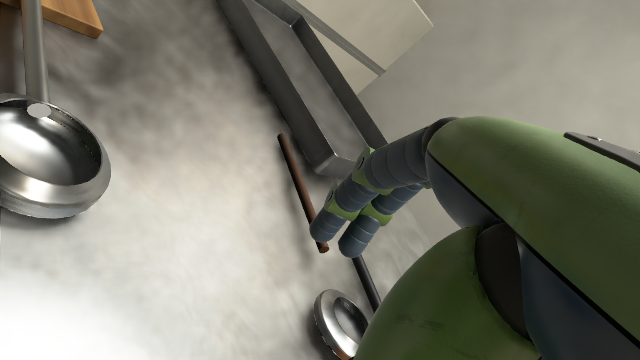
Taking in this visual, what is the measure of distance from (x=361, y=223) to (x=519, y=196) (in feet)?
0.47

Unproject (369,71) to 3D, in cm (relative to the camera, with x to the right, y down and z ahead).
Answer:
(27.0, -59.3, 240.1)

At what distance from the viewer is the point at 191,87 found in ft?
1.96

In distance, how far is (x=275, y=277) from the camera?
0.47m

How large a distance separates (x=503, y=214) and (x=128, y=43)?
56.5cm

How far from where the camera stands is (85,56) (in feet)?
1.52

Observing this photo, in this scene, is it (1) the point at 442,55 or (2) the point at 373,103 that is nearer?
(1) the point at 442,55

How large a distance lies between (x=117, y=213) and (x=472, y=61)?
2705 millimetres

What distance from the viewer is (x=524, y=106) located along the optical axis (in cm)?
252.9

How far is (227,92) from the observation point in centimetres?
67.2

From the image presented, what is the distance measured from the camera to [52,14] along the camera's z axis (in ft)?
1.47

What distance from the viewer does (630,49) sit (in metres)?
2.29

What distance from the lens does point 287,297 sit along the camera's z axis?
468mm

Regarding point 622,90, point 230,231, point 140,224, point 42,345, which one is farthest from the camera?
point 622,90

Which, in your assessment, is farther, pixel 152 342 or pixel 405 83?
pixel 405 83

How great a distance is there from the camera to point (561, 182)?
0.239 feet

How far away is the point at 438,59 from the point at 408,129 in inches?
19.02

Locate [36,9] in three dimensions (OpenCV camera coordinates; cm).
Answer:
(-25.6, -15.4, 39.7)

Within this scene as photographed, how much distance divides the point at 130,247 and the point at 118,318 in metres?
0.06

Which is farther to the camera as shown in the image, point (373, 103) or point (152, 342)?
point (373, 103)

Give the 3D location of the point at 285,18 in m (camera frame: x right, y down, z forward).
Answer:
(-0.095, -0.446, 1.215)

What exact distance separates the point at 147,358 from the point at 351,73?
216.1cm

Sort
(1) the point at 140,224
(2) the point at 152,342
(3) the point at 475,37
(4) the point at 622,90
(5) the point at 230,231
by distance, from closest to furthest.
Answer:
(2) the point at 152,342 → (1) the point at 140,224 → (5) the point at 230,231 → (4) the point at 622,90 → (3) the point at 475,37
